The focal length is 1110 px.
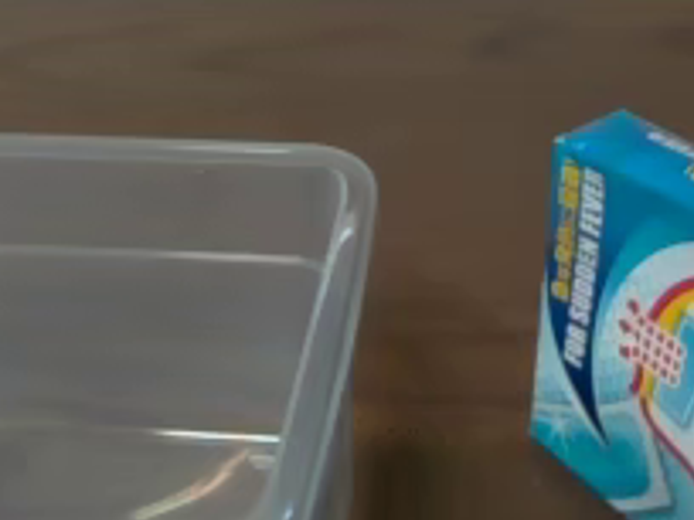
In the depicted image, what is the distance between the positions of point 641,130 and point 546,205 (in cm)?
15.9

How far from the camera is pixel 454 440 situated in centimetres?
33.3

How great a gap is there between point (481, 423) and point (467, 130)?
0.17 meters

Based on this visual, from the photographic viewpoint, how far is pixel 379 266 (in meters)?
0.40

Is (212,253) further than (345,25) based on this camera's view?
No

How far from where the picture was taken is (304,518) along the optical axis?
0.682 feet

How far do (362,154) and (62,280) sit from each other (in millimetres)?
170

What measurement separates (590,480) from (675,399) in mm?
54

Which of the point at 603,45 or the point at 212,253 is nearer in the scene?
the point at 212,253

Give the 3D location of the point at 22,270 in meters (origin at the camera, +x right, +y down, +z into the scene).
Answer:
(-0.092, 0.002, 0.328)

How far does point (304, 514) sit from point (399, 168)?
0.26 m

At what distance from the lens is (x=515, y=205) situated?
1.394 ft

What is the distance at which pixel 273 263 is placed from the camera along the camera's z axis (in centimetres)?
30.5

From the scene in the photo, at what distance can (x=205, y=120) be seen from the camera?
49.7 cm

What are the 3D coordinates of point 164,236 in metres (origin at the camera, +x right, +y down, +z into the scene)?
(-0.049, -0.007, 0.310)

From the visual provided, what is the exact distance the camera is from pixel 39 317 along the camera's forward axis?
33.6cm

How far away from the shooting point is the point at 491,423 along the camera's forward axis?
33.8 centimetres

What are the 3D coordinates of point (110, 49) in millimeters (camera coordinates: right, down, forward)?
(-118, -107, 562)

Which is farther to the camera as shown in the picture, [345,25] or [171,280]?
[345,25]

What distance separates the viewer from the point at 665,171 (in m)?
0.25

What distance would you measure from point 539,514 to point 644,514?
29 mm
